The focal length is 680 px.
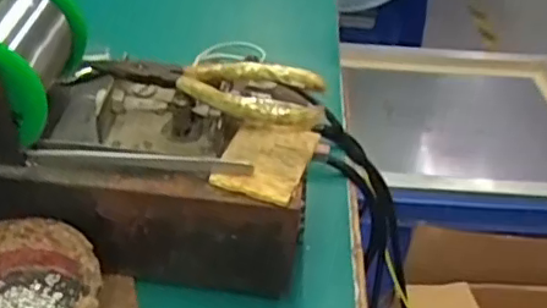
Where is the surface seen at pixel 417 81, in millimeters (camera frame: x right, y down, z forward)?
(274, -139, 1328)

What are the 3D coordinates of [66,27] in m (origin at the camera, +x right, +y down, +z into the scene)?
(-0.111, -0.068, 0.358)

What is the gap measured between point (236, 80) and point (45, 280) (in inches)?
5.97

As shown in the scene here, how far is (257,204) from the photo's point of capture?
1.094ft

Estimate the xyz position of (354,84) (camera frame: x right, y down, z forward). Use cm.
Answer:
(15.0, -13.0, 129.4)

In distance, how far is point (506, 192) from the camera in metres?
1.060

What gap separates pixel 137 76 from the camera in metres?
0.359

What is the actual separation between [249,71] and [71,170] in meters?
0.108

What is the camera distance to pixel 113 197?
338 millimetres

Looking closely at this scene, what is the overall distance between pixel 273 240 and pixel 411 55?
101.2cm

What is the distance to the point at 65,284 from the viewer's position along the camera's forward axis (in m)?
0.364

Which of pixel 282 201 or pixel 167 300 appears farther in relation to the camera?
pixel 167 300

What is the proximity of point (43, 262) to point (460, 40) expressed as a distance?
6.988ft

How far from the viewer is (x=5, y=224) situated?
0.343 metres

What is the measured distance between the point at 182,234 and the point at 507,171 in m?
1.337

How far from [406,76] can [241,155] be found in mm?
992

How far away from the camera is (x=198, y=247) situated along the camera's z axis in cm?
35.4

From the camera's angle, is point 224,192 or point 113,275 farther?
point 113,275

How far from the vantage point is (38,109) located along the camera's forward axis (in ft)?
1.063

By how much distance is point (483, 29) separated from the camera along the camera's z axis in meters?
2.429
